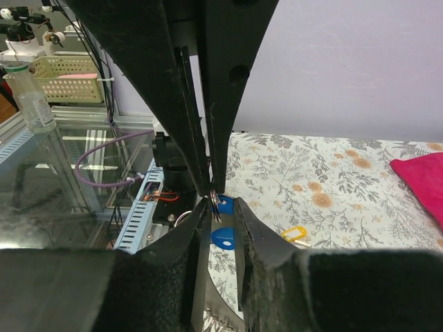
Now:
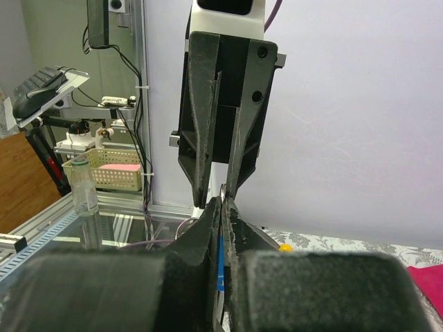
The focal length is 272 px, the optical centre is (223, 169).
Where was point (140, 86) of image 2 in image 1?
out of view
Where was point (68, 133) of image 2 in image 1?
[7, 41]
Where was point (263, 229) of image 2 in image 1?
[243, 133]
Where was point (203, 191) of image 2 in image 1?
moved
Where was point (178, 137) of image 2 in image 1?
moved
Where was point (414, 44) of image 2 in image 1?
out of view
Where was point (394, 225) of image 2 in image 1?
[382, 120]
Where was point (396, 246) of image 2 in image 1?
[382, 141]
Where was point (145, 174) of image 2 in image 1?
[104, 80]
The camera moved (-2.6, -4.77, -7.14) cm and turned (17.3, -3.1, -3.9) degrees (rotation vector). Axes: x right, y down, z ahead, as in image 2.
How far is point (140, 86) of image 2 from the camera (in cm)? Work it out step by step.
Match in image 1: out of view, so can't triangulate
Depth by eye ≈ 74.3 cm
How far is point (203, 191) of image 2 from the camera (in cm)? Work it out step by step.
Match in image 1: it moved, so can't triangulate
Depth by eye ≈ 16.4 cm
